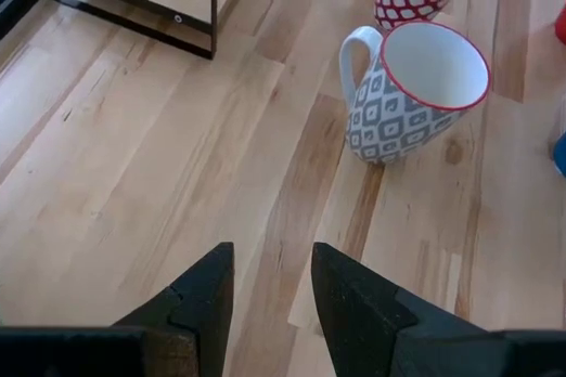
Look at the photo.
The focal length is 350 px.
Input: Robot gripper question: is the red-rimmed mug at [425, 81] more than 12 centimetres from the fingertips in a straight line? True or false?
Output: true
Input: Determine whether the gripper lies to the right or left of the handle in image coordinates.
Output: left
